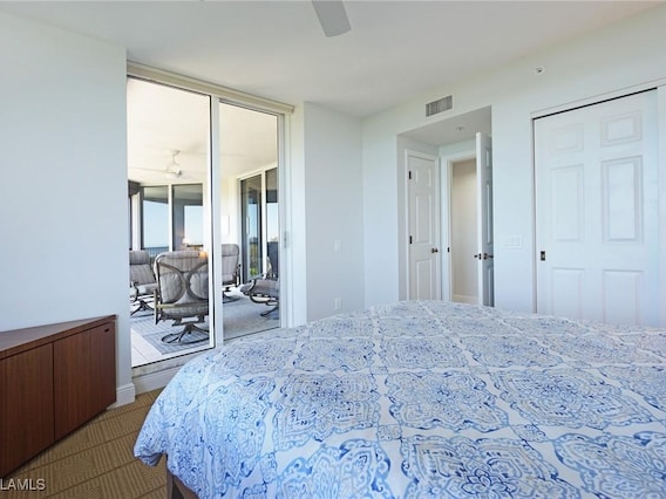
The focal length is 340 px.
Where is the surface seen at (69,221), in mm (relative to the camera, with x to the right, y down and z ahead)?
(-1741, -183, 2269)

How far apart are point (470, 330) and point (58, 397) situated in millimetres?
2289

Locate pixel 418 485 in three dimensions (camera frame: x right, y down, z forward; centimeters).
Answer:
(15, 42, 59)

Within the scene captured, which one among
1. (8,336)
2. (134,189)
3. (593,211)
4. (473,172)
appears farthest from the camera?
(473,172)

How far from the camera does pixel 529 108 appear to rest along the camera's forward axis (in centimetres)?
273

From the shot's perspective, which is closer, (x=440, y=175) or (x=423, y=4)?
(x=423, y=4)

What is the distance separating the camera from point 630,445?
65 centimetres

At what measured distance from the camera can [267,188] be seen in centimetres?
398

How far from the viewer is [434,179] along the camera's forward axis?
4.32 meters

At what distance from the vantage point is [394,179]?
381 centimetres

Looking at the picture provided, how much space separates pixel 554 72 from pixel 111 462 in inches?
154

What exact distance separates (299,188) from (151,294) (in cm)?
194

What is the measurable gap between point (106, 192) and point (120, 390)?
1.42 meters

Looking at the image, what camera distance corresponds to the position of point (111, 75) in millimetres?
2431

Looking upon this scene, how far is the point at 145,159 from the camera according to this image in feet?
12.2

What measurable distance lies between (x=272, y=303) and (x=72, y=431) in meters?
2.15

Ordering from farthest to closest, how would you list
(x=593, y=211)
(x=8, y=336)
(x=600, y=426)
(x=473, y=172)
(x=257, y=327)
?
1. (x=473, y=172)
2. (x=257, y=327)
3. (x=593, y=211)
4. (x=8, y=336)
5. (x=600, y=426)

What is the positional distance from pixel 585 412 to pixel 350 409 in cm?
56

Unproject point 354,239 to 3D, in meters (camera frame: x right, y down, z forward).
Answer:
(0.27, -0.12, 4.05)

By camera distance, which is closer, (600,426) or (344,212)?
(600,426)

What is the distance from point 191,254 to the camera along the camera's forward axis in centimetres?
334

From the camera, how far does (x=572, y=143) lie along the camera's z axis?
8.37ft
